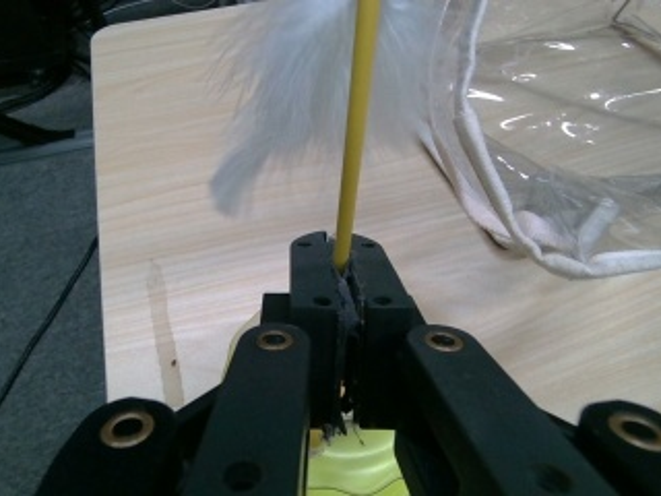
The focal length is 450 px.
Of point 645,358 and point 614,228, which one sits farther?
point 614,228

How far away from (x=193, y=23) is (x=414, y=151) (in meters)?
0.25

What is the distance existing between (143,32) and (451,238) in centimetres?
33.7

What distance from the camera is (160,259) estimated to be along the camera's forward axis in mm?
260

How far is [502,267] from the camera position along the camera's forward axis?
27.1cm

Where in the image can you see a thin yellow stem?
[354,133]

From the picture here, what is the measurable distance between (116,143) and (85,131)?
1.08 m

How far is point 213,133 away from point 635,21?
1.247 ft

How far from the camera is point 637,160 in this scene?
33.0cm

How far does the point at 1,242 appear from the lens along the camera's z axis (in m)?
0.99

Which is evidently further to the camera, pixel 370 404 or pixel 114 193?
pixel 114 193

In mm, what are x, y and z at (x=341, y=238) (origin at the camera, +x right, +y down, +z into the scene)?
(2, -2, 103)

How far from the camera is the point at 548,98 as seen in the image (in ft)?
1.20

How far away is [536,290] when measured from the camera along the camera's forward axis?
26.4 cm

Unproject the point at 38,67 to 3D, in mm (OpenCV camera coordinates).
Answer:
(-890, -552, 1277)

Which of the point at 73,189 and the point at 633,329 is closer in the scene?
the point at 633,329

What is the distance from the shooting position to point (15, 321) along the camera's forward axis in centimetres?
88.1

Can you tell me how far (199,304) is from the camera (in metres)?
0.24
